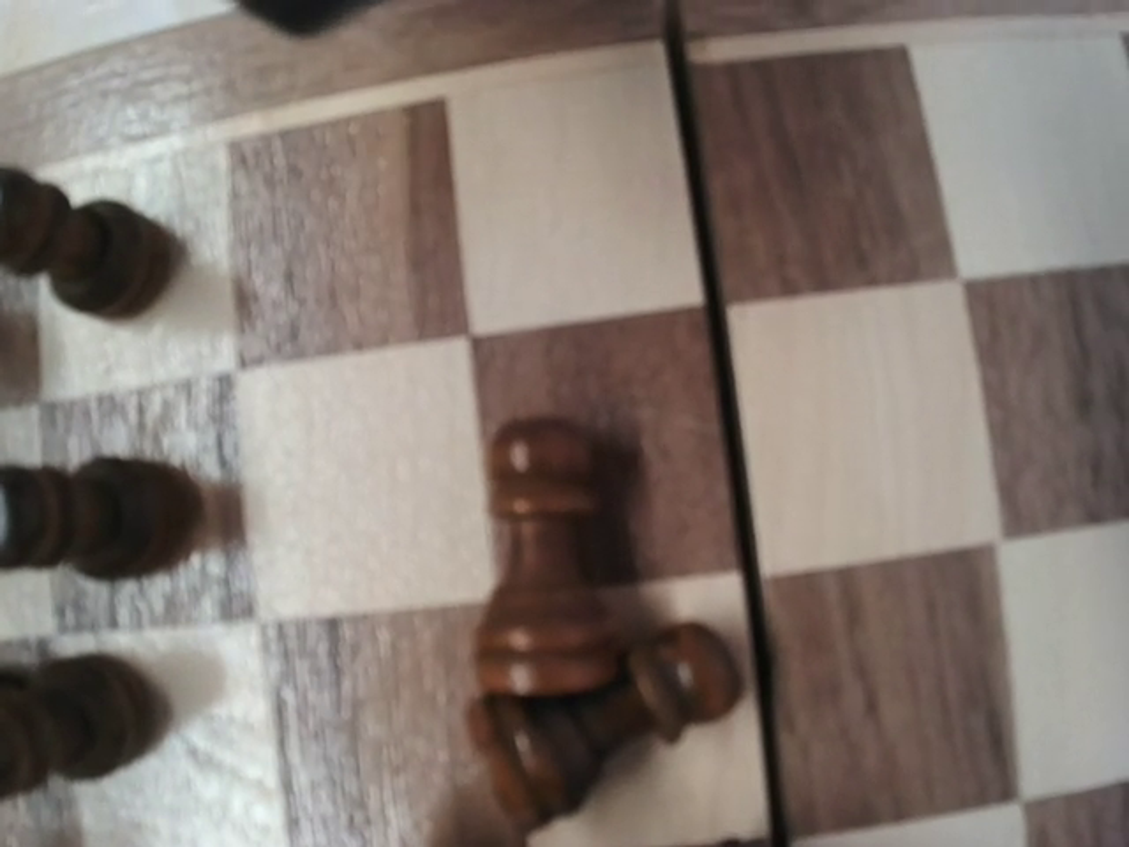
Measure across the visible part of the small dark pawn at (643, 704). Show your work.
True span ≈ 2.7 cm
Edge pixels: (490, 771), (732, 666)
Span in pixels = sqrt((732 - 490)^2 + (771 - 666)^2) = 264 px
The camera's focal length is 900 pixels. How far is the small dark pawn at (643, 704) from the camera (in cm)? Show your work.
Distance from the camera = focal length * true span / span in pixels = 900 * 2.7 / 264 = 9.2 cm
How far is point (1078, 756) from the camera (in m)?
0.093
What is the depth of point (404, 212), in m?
0.107
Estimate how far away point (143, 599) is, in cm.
10.7
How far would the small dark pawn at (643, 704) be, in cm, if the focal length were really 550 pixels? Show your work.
Distance from the camera = focal length * true span / span in pixels = 550 * 2.7 / 264 = 5.6 cm
